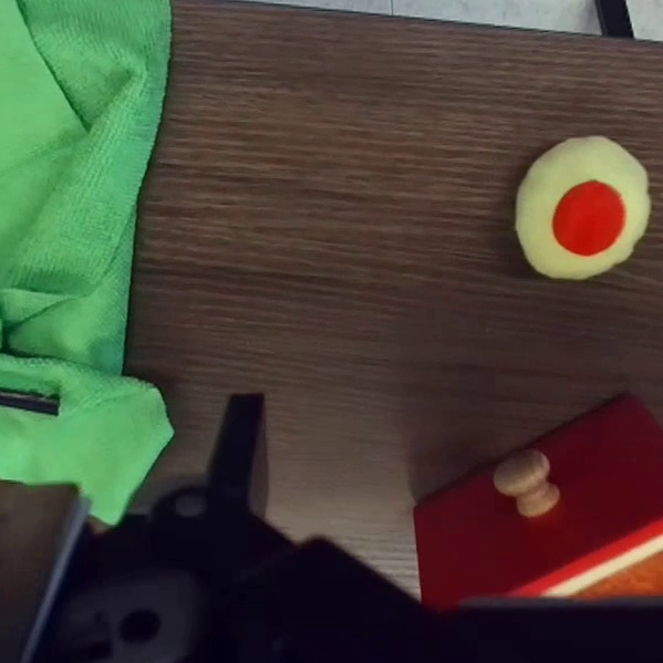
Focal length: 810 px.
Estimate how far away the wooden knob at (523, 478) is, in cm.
30.7
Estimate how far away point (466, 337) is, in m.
0.358
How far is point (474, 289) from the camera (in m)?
0.351
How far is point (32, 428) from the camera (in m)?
0.353
